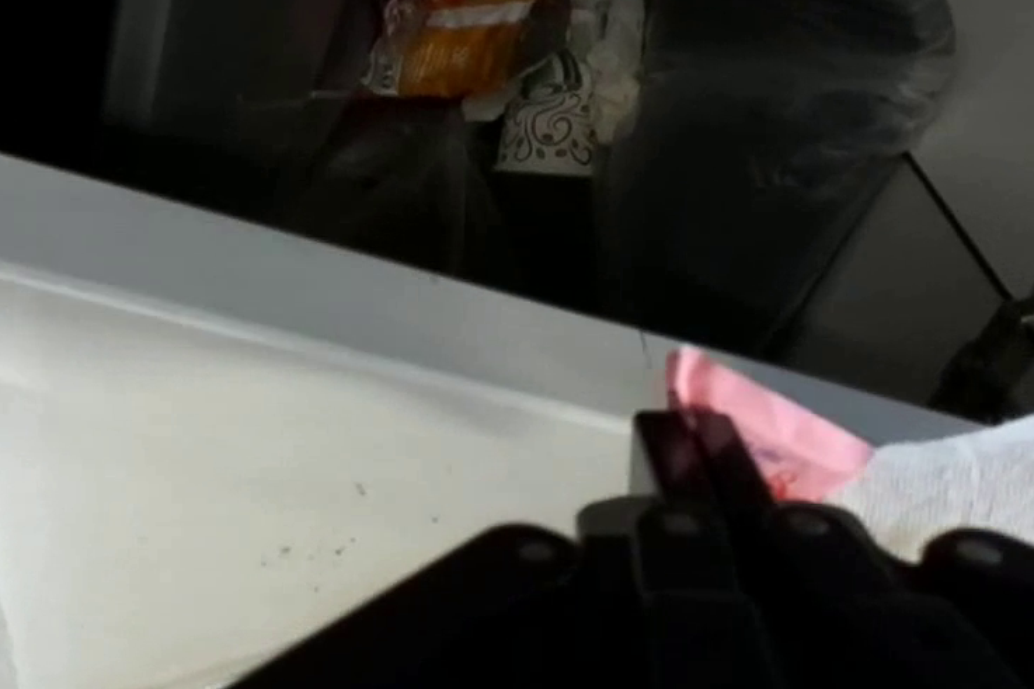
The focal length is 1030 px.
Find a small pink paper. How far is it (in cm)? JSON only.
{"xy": [789, 432], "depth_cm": 16.9}
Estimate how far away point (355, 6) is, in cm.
67.2
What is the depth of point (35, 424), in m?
0.223
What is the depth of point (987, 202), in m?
0.483
